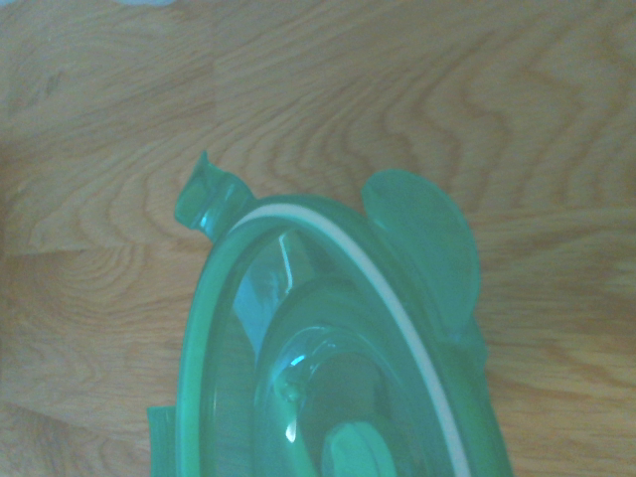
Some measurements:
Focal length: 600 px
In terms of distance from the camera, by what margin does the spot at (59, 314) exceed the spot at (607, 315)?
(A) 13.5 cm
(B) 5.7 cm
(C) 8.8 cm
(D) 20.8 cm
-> (D)
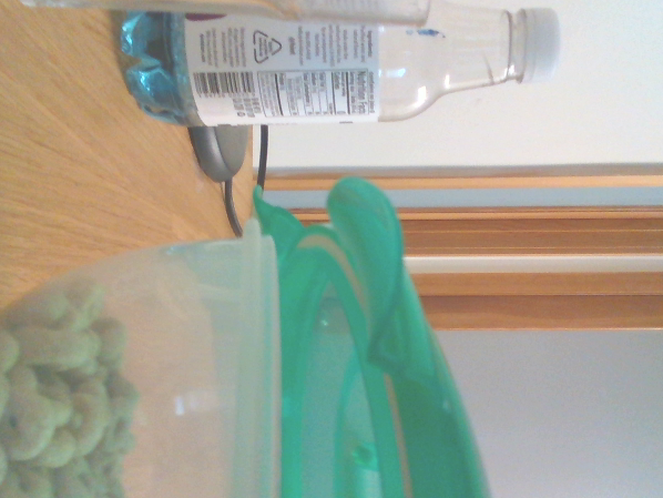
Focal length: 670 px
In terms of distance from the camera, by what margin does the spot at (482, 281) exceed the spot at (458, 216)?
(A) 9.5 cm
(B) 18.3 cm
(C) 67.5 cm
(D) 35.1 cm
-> (D)
